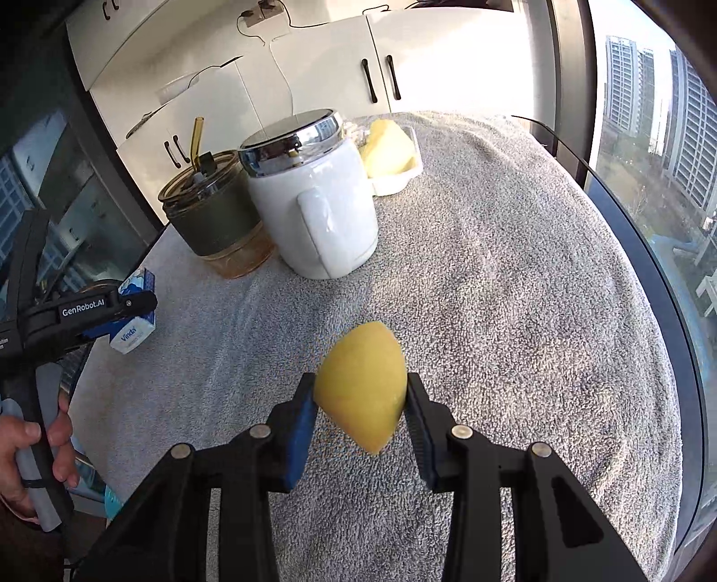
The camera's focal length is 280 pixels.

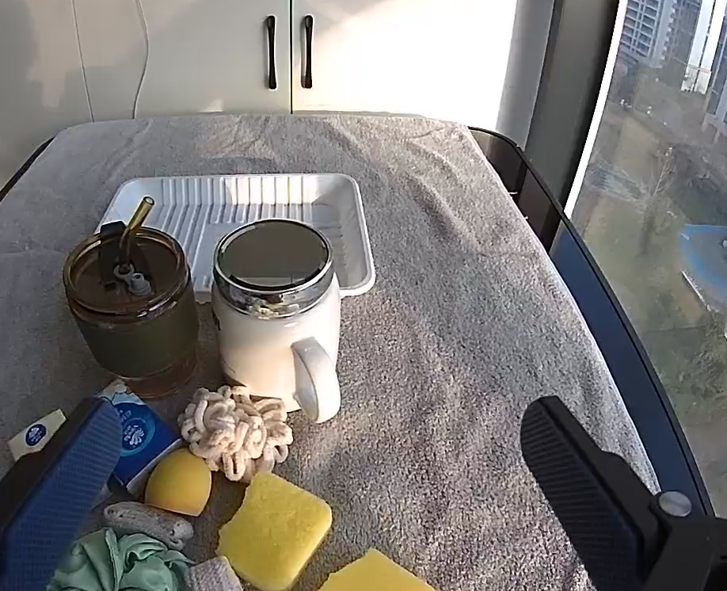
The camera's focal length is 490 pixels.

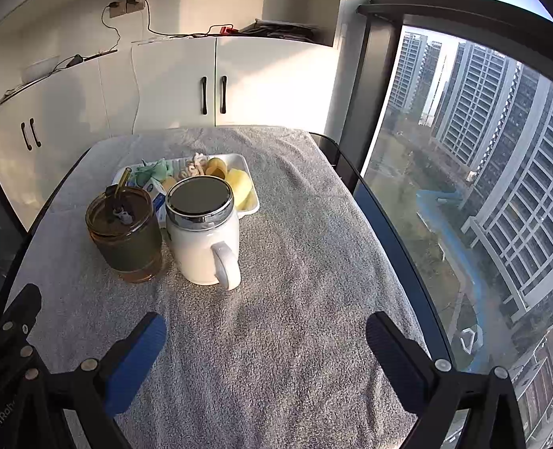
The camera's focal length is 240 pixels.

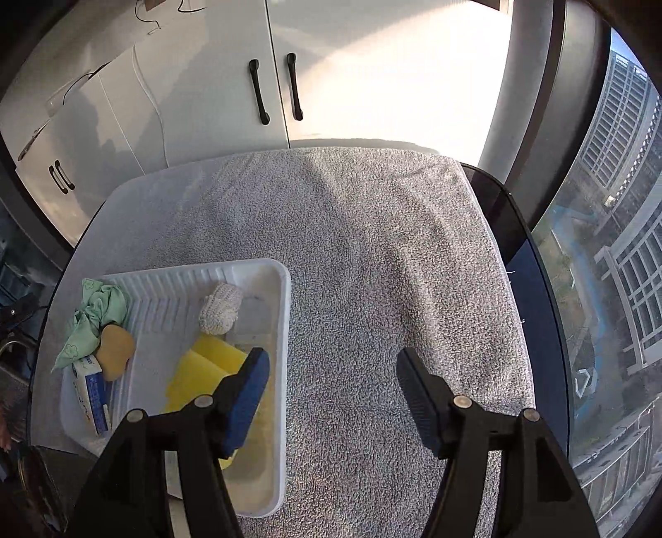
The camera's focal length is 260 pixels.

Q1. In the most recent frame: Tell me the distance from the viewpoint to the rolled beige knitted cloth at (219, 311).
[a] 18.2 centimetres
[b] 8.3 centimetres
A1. [a] 18.2 centimetres

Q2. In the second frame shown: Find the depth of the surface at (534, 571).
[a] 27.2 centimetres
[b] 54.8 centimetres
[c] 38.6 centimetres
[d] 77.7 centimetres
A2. [a] 27.2 centimetres

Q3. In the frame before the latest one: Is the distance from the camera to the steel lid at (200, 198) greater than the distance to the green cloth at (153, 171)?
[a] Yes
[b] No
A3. [b] No

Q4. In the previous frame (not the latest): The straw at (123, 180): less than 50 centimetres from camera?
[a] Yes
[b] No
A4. [a] Yes

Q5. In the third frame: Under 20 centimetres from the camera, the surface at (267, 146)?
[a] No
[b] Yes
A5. [a] No

